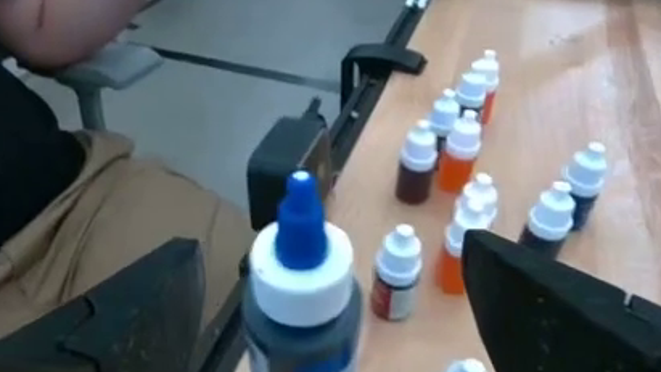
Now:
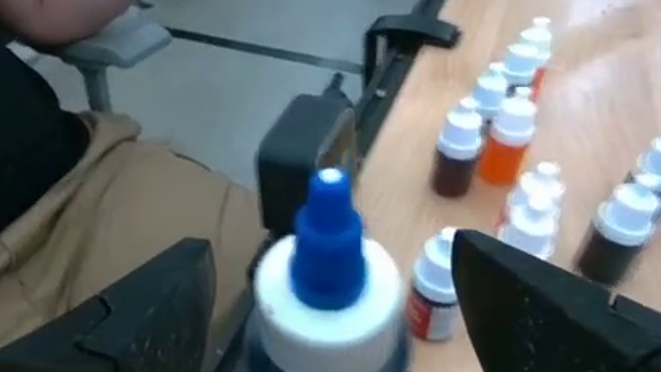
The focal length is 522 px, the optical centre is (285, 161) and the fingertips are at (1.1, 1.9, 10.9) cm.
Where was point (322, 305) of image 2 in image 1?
[298, 266]
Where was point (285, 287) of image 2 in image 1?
[270, 255]
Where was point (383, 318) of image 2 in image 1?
[342, 275]
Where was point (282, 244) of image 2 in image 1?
[267, 229]
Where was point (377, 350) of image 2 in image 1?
[337, 298]
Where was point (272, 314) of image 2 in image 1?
[262, 274]
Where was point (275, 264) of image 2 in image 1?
[263, 241]
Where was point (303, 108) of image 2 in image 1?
[285, 129]
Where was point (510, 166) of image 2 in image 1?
[461, 177]
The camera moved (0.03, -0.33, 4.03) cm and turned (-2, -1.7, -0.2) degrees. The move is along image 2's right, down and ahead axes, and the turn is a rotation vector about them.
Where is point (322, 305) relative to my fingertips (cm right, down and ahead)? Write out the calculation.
Same point in image 1: (298, 266)
Lens distortion: small
Corrected for the turn = (298, 266) rotated by (2, 1.7, 0.2) degrees = (313, 247)
Disparity in y = 247 − 305 = -58 px
Pixels from centre = 247 − 161 = 86 px
Depth = (focal length × move down − pixels from centre × move ahead) / disparity = (522 × (-0.33) − 86 × 4.03) / (-58) = (-172.26 − 346.58) / (-58) = -518.84 / (-58) = 8.9 cm
Right of the camera = (x − centre x) × depth / focal length = (322 − 285) × 8.9 / 522 = 0.6 cm
Down from the camera = (y − centre y) × depth / focal length = (305 − 161) × 8.9 / 522 = 2.5 cm
From the fingertips = (right, down, depth) − fingertips = (0.6, 2.5, 8.9) − (1.1, 1.9, 10.9) = (-0.5, 0.6, -2.0) cm
Is that point where the fingertips would close? yes
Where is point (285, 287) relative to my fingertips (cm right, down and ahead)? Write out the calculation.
Same point in image 1: (270, 255)
Lens distortion: small
Corrected for the turn = (270, 255) rotated by (2, 1.7, 0.2) degrees = (285, 236)
Disparity in y = 236 − 287 = -51 px
Pixels from centre = 236 − 161 = 75 px
Depth = (focal length × move down − pixels from centre × move ahead) / disparity = (522 × (-0.33) − 75 × 4.03) / (-51) = (-172.26 − 302.25) / (-51) = -474.51 / (-51) = 9.3 cm
Right of the camera = (x − centre x) × depth / focal length = (285 − 285) × 9.3 / 522 = 0.0 cm
Down from the camera = (y − centre y) × depth / focal length = (287 − 161) × 9.3 / 522 = 2.2 cm
From the fingertips = (right, down, depth) − fingertips = (0.0, 2.2, 9.3) − (1.1, 1.9, 10.9) = (-1.1, 0.3, -1.6) cm
Is that point where the fingertips would close? yes
